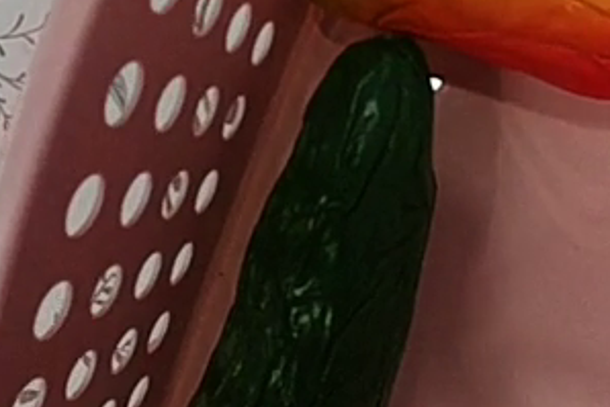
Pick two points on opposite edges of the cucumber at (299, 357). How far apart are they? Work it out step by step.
Physical size: about 3.2 cm
Opposite edges: (225, 329), (390, 392)
Apparent size = sqrt((390 - 225)^2 + (392 - 329)^2) = 177 px
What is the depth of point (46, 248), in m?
0.077
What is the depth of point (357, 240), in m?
0.114
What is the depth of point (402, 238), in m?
0.117
